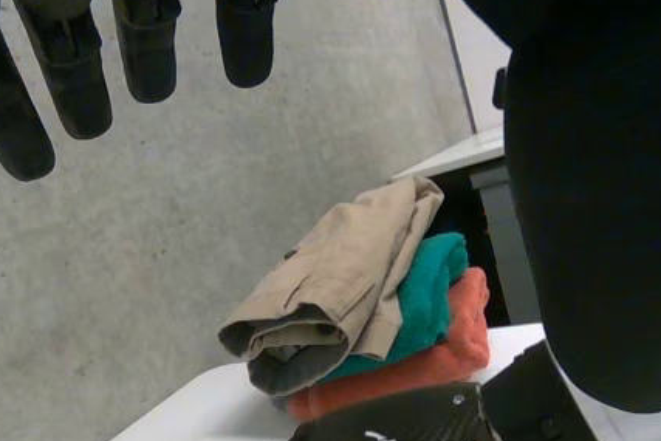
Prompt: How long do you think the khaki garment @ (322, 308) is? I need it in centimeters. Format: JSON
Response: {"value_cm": 28.1}

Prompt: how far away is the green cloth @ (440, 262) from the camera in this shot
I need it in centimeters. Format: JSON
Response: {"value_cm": 58.3}

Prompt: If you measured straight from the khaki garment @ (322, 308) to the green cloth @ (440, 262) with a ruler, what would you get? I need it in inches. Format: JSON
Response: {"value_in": 5.6}

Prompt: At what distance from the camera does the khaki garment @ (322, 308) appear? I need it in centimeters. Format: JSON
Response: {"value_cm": 51.9}

